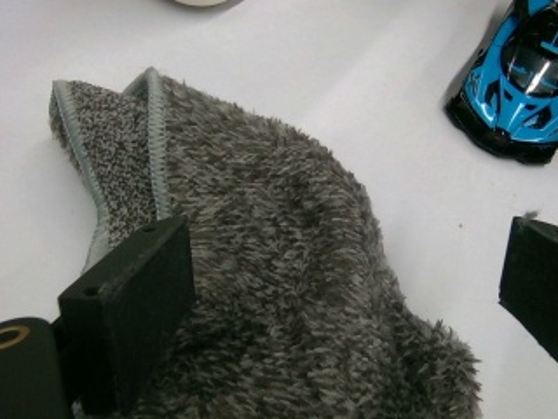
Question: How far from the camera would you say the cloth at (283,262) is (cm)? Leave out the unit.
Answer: 13.3

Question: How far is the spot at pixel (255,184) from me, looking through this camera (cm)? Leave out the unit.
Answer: 13.6

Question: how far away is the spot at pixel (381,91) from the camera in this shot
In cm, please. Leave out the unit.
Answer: 22.6

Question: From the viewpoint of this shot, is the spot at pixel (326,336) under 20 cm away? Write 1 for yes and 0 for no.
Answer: 1

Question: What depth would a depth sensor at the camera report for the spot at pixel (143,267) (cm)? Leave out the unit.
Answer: 7.3

